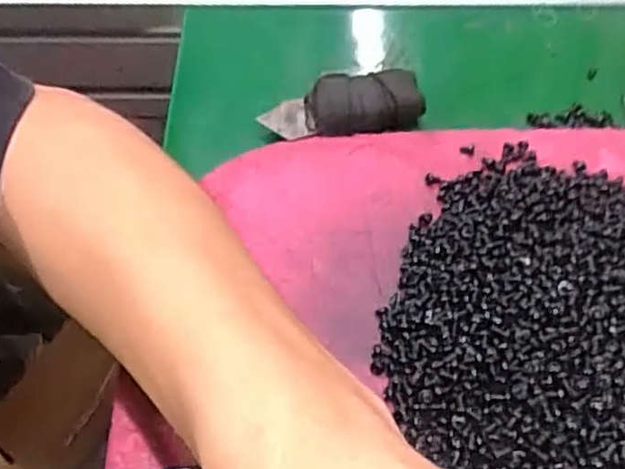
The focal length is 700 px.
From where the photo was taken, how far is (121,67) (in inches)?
16.63

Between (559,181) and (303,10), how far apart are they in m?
0.17

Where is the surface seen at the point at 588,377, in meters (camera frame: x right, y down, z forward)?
(0.087, 0.045, 0.219)

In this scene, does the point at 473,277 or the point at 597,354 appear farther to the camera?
the point at 473,277

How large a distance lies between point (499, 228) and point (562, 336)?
0.176ft

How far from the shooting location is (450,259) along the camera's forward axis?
0.26 meters

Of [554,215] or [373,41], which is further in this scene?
[373,41]

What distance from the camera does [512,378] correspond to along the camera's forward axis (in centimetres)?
22.2

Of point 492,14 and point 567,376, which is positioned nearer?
point 567,376

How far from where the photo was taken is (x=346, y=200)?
28.9cm

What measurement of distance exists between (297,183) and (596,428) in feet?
0.49

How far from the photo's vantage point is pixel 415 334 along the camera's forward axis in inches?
9.59

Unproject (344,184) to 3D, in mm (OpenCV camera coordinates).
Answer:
(13, -20, 295)

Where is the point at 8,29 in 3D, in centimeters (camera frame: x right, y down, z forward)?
(-16.9, -11.4, 40.3)

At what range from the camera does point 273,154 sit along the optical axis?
0.31m

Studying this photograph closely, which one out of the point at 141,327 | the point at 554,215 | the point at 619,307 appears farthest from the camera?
the point at 554,215

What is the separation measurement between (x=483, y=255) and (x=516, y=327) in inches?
1.32

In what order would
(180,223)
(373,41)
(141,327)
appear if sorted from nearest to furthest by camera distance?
(141,327) < (180,223) < (373,41)

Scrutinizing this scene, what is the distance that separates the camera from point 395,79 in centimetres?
32.0

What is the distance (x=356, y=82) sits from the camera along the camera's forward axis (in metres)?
0.31

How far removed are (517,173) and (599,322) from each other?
0.270 feet

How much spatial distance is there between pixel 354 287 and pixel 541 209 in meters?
0.08

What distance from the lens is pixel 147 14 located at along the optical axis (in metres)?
0.39
